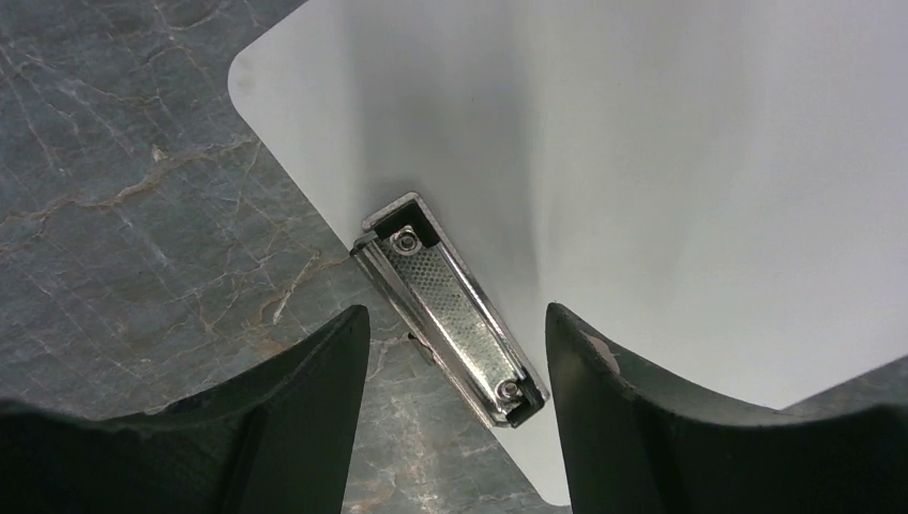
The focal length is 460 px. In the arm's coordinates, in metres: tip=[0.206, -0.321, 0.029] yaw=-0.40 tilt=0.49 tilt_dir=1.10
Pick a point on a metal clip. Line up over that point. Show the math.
Metal clip: pixel (405, 254)
Going straight down, the gripper lands at: (454, 297)
Offset right in the image: about -0.016 m
Offset up in the image: about 0.017 m
Image right, in the arm's axes = (cos(yaw), sin(yaw)) = (cos(-0.40), sin(-0.40)) = (0.921, -0.389)
Image up, in the arm's axes = (-sin(yaw), cos(yaw)) = (0.389, 0.921)
Move = offset right * image right + offset up * image up = -0.016 * (0.921, -0.389) + 0.017 * (0.389, 0.921) = (-0.008, 0.022) m
Target = tip + move = (0.206, -0.321) + (-0.008, 0.022) = (0.198, -0.299) m
Distance to move = sqrt((-0.008)^2 + 0.022^2) = 0.023 m
Lined up to begin with (within 0.02 m)? 0.023 >= 0.02, so no
